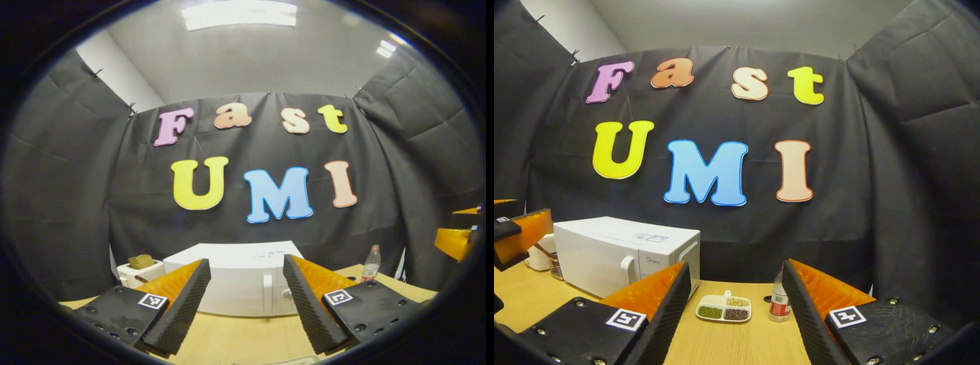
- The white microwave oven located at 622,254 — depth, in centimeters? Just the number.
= 41.9
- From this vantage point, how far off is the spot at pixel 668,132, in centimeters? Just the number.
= 89.8
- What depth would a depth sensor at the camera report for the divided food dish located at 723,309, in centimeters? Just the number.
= 50.2
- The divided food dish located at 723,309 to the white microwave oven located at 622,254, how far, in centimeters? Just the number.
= 33.8
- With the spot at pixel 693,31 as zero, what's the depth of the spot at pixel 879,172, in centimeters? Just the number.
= -101.0
